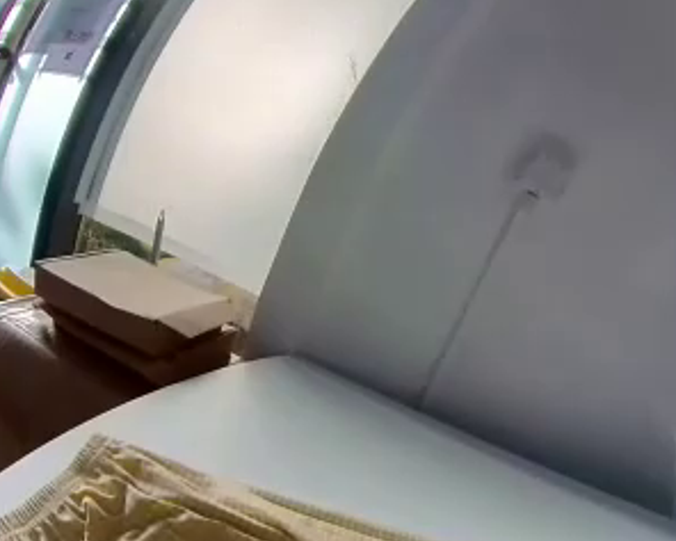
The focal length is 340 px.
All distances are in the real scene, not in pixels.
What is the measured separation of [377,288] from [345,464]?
0.346 metres

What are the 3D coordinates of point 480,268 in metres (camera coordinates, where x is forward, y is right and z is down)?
(0.607, 0.254, -0.014)

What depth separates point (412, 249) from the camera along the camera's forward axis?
0.634 meters

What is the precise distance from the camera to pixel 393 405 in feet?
1.918

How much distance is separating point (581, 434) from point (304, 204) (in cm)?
72.1

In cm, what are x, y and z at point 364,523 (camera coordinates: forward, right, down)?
(25.2, 0.8, 21.6)

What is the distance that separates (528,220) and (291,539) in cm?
62.0

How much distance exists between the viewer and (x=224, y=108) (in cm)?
103.9

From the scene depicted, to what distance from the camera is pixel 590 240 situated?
0.560 metres

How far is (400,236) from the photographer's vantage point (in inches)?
25.18

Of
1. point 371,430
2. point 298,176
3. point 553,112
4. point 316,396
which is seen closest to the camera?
point 371,430

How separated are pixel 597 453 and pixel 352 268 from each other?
657 mm

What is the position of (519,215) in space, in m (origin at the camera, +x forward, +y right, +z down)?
(0.595, 0.320, -0.118)

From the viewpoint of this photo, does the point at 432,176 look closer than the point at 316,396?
No

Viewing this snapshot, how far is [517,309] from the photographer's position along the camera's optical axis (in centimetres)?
58.8

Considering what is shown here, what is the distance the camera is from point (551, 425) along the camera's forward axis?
1.817ft

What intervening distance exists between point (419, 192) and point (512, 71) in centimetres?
30.1

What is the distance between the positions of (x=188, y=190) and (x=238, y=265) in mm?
272

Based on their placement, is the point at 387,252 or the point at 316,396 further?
the point at 387,252

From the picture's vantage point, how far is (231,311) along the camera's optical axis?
619mm

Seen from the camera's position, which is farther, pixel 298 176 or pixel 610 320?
pixel 298 176

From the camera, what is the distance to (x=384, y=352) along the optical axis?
0.637 metres

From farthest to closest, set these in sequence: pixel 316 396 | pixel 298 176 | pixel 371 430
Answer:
pixel 298 176
pixel 316 396
pixel 371 430
